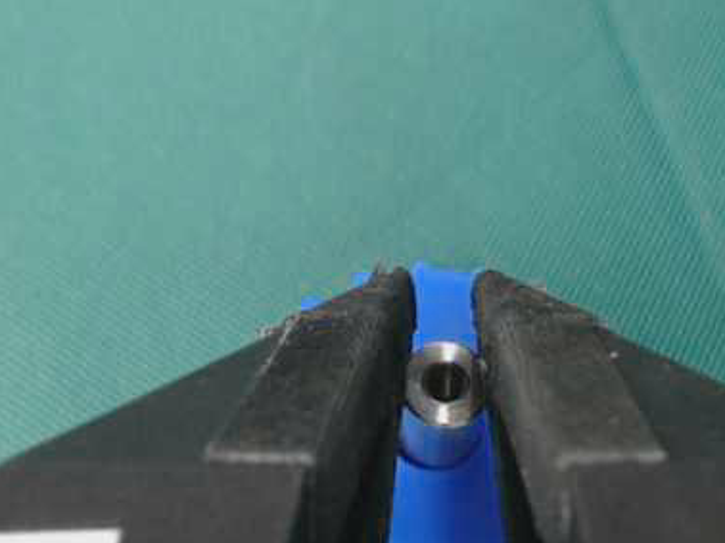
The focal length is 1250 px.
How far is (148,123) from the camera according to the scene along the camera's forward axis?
0.820 ft

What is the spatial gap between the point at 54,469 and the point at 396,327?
0.180 feet

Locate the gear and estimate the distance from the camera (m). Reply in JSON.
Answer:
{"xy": [440, 540], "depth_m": 0.167}

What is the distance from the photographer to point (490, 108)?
0.823 feet

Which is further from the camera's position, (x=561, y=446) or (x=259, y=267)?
(x=259, y=267)

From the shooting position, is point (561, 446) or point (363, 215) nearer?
point (561, 446)

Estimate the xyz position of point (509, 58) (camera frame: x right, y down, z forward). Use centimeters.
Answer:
(3.0, -4.4, 25.6)

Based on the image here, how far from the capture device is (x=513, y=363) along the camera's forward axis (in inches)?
4.63

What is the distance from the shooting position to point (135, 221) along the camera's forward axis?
0.241 metres

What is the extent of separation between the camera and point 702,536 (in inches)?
3.06

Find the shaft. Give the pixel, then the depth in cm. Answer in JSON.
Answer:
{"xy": [449, 392], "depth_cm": 14.4}

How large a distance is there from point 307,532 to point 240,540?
0.011 metres

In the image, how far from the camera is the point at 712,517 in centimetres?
7.9

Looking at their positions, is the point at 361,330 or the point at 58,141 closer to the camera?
the point at 361,330

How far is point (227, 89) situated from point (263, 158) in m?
0.018

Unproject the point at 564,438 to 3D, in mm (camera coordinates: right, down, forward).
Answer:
(15, 13, 94)

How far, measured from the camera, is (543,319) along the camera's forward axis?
0.129 m

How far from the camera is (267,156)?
24.6 cm
